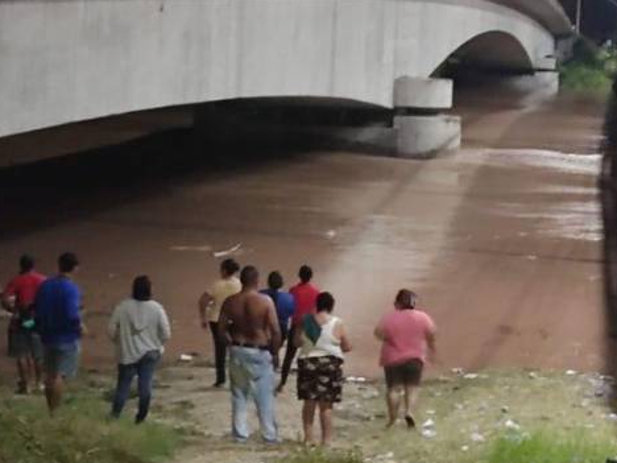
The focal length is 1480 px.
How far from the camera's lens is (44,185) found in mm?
26699

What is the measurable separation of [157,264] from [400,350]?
8613mm

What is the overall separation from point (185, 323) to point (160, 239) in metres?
5.30

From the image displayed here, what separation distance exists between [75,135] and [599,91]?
44675 mm

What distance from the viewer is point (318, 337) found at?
1098 centimetres

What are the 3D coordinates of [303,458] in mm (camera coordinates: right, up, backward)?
(-30, -1485, -9692)

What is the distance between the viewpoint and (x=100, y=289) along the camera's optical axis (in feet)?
59.5

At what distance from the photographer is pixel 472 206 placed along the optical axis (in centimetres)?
2713

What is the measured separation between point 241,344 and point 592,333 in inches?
287

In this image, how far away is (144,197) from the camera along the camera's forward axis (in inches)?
1031

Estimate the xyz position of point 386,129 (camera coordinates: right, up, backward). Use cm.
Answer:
(186, 241, -3496)

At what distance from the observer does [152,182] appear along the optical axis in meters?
28.2

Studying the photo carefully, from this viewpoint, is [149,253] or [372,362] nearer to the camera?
[372,362]

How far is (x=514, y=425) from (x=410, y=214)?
1381 cm

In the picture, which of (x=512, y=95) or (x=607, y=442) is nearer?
(x=607, y=442)

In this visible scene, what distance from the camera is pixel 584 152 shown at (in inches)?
1571

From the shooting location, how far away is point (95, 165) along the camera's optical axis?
3017 centimetres

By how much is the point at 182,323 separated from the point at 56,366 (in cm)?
566

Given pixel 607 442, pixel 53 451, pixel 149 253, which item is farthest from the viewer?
pixel 149 253

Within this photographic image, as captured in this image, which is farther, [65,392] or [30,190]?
[30,190]

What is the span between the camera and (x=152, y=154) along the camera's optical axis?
32540 mm

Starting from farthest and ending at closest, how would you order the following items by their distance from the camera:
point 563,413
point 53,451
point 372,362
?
point 372,362 → point 563,413 → point 53,451

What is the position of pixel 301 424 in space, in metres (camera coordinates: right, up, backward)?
(-0.06, -1.61, -12.37)
